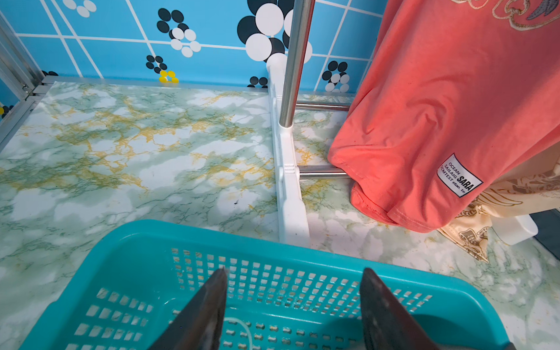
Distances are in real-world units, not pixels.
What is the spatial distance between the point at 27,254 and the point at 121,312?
6.18 inches

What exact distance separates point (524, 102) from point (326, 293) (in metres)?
0.280

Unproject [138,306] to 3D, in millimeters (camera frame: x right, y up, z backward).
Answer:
(-135, -117, -229)

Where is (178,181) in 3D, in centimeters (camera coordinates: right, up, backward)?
(-15.2, -0.6, -34.0)

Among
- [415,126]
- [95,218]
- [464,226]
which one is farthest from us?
[464,226]

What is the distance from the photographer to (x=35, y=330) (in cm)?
15.7

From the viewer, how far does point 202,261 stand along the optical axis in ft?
0.708

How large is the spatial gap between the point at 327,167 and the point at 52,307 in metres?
0.345

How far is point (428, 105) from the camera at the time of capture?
0.309m

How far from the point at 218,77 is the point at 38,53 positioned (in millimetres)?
309

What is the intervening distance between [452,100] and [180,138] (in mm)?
420

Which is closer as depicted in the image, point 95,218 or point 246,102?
point 95,218

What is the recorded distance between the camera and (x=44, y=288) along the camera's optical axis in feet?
0.832

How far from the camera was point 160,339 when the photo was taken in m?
0.066

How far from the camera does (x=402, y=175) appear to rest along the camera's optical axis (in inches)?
13.90

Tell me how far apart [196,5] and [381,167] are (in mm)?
420

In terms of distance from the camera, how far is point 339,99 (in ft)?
1.709

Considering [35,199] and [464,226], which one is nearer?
[35,199]

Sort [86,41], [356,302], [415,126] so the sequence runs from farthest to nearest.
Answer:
[86,41], [415,126], [356,302]

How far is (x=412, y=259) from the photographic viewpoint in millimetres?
335

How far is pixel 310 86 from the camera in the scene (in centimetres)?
54.0

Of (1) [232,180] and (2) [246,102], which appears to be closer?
(1) [232,180]

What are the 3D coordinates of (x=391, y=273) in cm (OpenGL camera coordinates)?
(10.4, -8.4, -20.8)
